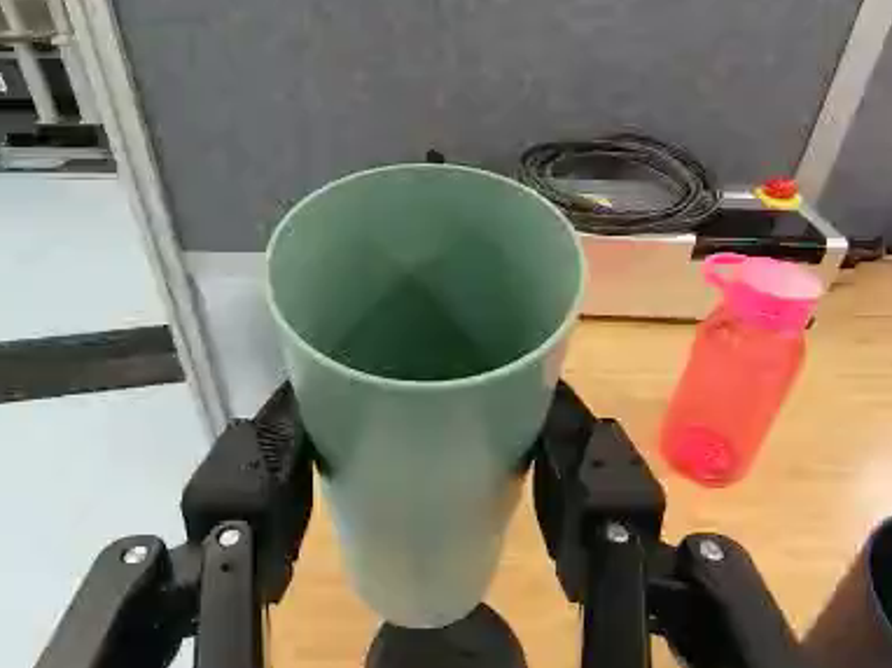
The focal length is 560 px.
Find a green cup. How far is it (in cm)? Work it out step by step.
Position in the image: (423, 283)
Opposite edges: (396, 166), (497, 557)
Apparent size = √((497 - 396)² + (557 - 166)²) = 404 px
Physical size ≈ 12.8 cm
Distance from the camera = focal length · physical size / apparent size = 560 · 12.8 / 404 = 17.7 cm
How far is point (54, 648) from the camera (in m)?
0.100
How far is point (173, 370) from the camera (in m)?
1.512
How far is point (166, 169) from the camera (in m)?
0.711
